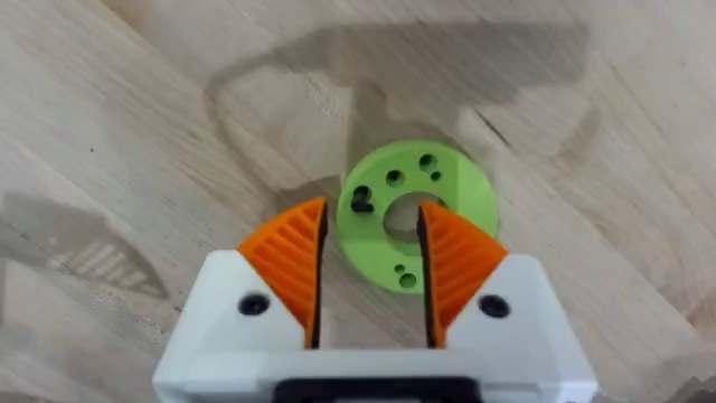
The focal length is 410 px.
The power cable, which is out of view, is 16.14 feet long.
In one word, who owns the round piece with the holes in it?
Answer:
Unknown
Camera distance of the disc @ (450, 184)? Measure in centimeters.
Answer:
about 22.0 centimeters
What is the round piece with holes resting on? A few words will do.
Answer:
A wooden surface
What is the distance between the camera and the surface at (339, 242)? Measure in centimeters.
Answer:
about 23.1 centimeters
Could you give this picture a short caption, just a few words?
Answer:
Gripper reaching over a green disc
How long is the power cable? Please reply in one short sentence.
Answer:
The power cable is 16.14 feet long.
